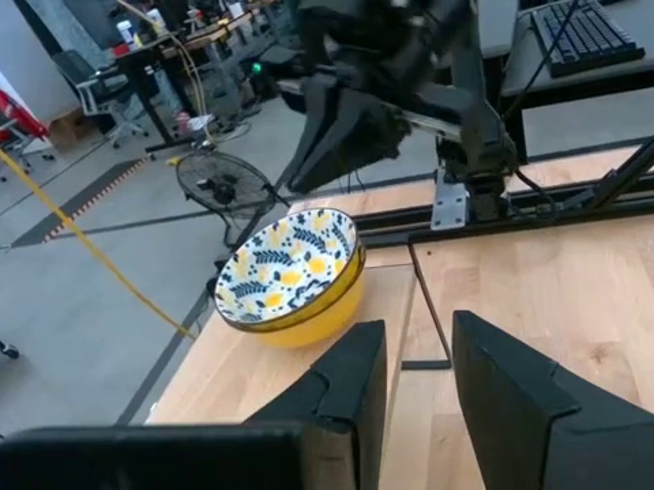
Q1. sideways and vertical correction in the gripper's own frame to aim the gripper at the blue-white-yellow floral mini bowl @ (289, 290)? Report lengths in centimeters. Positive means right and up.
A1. (-8.0, -10.1)

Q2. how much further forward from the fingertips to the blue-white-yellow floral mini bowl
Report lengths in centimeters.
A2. 23.6

